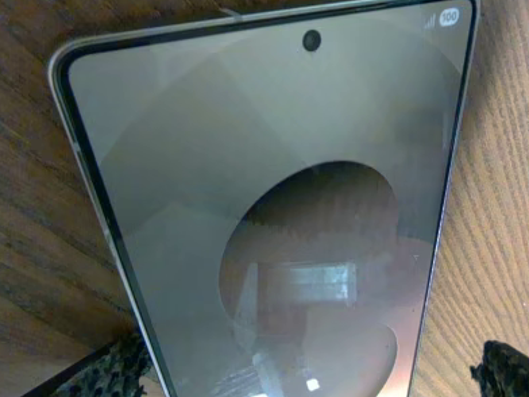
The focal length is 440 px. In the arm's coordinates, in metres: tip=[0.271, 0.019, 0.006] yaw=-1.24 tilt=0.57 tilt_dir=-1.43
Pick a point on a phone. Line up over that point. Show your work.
Phone: at (262, 123)
Spot straight below the gripper: (280, 323)
Offset right in the image ≈ -0.002 m
Offset up in the image ≈ 0.050 m
Image right, in the arm's axes = (cos(yaw), sin(yaw)) = (cos(-1.24), sin(-1.24)) = (0.325, -0.946)
Image up, in the arm's axes = (-sin(yaw), cos(yaw)) = (0.946, 0.325)
Move = offset right × image right + offset up × image up = -0.002 × (0.325, -0.946) + 0.050 × (0.946, 0.325) = (0.047, 0.018) m
New position = tip + move = (0.271, 0.019) + (0.047, 0.018) = (0.318, 0.037) m
Length of the move = √(0.047² + 0.018²) = 0.050 m
Lined up to begin with (within 0.02 m)? 0.050 ≥ 0.02, so no
